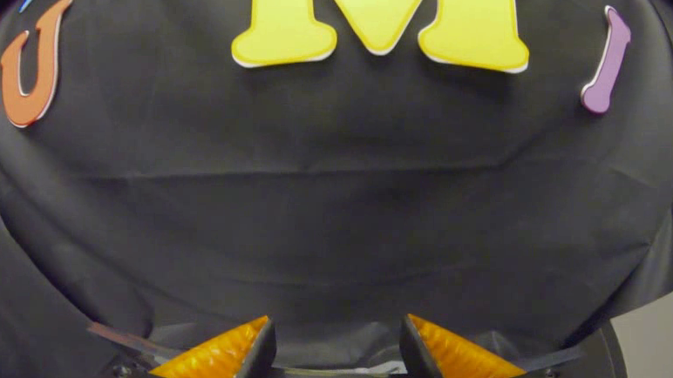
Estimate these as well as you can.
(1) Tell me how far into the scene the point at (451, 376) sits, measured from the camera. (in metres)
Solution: Close to 0.078 metres.
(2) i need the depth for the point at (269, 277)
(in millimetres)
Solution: Around 522 millimetres.
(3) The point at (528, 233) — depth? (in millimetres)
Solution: Close to 459 millimetres.
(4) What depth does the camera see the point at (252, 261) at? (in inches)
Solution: Approximately 19.3 inches.
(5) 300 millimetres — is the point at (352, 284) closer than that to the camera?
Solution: No.
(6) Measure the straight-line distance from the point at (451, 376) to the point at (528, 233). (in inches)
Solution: Close to 20.1 inches.
